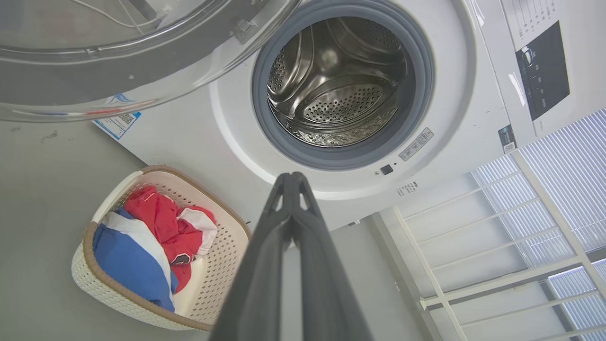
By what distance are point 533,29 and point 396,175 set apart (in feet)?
1.17

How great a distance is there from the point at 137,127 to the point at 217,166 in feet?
0.61

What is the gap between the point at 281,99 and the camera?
2.793 feet

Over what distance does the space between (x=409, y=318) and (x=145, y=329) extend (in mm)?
1695

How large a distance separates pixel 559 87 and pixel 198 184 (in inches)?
30.03

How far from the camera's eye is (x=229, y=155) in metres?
0.52

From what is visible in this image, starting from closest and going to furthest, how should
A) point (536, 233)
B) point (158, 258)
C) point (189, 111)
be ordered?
point (158, 258), point (189, 111), point (536, 233)

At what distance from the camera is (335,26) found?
27.22 inches

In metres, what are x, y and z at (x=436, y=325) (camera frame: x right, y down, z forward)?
(0.960, 1.165, 1.599)

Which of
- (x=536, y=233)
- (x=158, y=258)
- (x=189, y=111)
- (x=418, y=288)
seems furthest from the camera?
(x=418, y=288)

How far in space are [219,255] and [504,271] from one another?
187.2 centimetres

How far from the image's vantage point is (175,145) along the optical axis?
0.52 meters

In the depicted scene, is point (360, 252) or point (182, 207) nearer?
point (182, 207)

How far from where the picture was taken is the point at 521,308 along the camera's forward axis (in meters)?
1.40

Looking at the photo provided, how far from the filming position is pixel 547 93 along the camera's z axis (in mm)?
428

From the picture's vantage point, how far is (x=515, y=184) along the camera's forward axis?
1.51 meters

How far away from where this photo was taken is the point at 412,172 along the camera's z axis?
0.53 metres

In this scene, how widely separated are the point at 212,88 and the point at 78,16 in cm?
26.1

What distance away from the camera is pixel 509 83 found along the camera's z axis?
409mm

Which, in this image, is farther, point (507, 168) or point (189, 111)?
point (507, 168)

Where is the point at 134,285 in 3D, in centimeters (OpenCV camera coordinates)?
(-25.4, 18.7, 33.9)

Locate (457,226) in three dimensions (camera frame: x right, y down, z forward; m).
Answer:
(1.134, 0.465, 1.659)

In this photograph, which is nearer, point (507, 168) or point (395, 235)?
point (507, 168)
